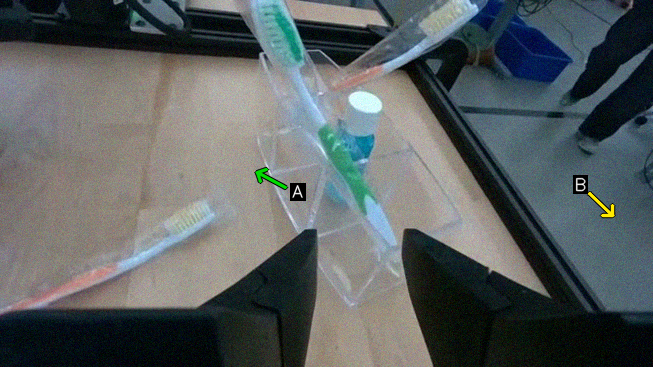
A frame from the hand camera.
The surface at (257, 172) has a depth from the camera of 0.275 meters.
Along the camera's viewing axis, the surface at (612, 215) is 1.700 meters out.
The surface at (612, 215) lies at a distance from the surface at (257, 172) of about 2.101 meters.
